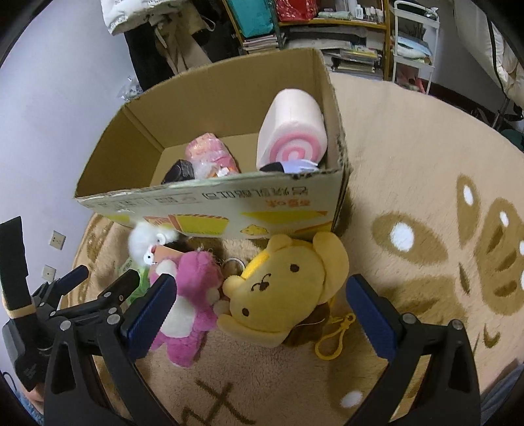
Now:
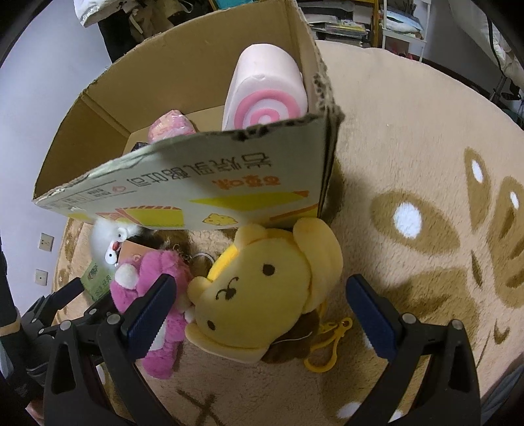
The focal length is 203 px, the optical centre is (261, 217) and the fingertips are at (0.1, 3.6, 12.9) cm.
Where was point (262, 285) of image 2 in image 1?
[289, 280]
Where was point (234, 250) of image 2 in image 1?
[266, 254]
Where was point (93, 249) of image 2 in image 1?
[132, 250]
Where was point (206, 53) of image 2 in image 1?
[243, 89]
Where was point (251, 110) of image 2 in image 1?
[284, 146]
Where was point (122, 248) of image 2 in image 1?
[156, 252]
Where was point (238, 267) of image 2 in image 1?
[269, 267]
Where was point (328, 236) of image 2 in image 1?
[339, 246]
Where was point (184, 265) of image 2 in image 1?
[217, 266]
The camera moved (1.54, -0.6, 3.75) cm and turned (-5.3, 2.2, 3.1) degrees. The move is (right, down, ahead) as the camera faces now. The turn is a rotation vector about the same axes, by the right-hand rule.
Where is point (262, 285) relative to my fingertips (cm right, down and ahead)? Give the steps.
In image 1: (289, 280)
Lens distortion: small
Corrected for the turn = (289, 280) rotated by (5.3, -2.2, -3.1) degrees = (283, 258)
Parallax in y = 258 - 285 = -27 px
Pixels from centre = 258 - 217 = 41 px
Depth = (focal length × move down - pixels from centre × move ahead) / parallax = (203 × (-0.6) - 41 × 3.75) / (-27) = (-121.8 - 153.75) / (-27) = -275.55 / (-27) = 10.2 cm
Right of the camera ≈ 0.1 cm
Down from the camera ≈ 3.6 cm
Offset = (right, down, depth) - fingertips = (0.1, 3.6, 10.2) - (0.1, 3.6, 12.9) = (0.0, 0.0, -2.7) cm
Would closing now pinch that exact spot? maybe
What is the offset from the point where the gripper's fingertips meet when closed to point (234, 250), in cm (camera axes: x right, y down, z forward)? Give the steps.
In image 1: (266, 254)
Lens distortion: small
Corrected for the turn = (266, 254) rotated by (5.3, -2.2, -3.1) degrees = (260, 235)
Parallax in x = 260 - 234 = 26 px
Pixels from centre = 260 - 261 = -1 px
Depth = (focal length × move right - pixels from centre × move ahead) / parallax = (203 × 1.54 - (-1) × 3.75) / 26 = (312.62 - (-3.75)) / 26 = 316.37 / 26 = 12.2 cm
Right of the camera = (x - centre x) × depth / focal length = (234 - 261) × 12.2 / 203 = -1.6 cm
Down from the camera = (y - centre y) × depth / focal length = (250 - 217) × 12.2 / 203 = 2.0 cm
Offset = (right, down, depth) - fingertips = (-1.6, 2.0, 12.2) - (0.1, 3.6, 12.9) = (-1.7, -1.6, -0.7) cm
Would closing now pinch that exact spot? maybe
